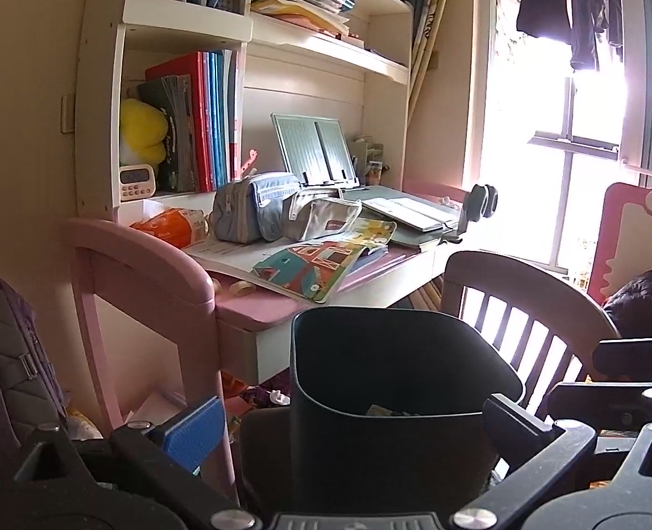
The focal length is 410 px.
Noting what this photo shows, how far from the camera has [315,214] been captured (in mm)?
674

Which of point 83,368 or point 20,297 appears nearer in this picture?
point 20,297

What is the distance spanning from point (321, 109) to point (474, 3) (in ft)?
2.37

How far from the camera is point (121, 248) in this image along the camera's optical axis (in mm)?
564

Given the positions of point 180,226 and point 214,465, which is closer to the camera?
point 214,465

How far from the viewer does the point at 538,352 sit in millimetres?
576

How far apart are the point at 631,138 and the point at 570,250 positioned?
1707 mm

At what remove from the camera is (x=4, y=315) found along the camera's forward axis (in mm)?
572

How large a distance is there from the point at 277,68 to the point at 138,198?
64.1cm

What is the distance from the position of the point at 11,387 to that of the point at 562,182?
3094mm

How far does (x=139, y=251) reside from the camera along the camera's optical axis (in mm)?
530

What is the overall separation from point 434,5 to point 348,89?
0.46 meters

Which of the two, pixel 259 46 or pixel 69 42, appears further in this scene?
pixel 259 46

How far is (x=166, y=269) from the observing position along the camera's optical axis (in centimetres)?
49.3

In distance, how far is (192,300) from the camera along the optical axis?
47.8cm

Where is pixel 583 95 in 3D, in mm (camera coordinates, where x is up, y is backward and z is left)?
(1211, -2269, -1733)

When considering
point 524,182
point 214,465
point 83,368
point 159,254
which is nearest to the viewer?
point 159,254

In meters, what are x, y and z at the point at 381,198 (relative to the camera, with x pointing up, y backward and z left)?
(0.168, -1.017, -0.137)

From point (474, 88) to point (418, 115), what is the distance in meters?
0.25

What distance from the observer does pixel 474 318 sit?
75.5 cm

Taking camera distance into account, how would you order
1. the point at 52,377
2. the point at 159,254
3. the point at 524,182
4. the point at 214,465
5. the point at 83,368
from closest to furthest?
the point at 159,254 → the point at 214,465 → the point at 52,377 → the point at 83,368 → the point at 524,182

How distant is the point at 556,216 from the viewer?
2.63 m

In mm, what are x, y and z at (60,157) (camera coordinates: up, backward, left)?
(232, -707, 550)
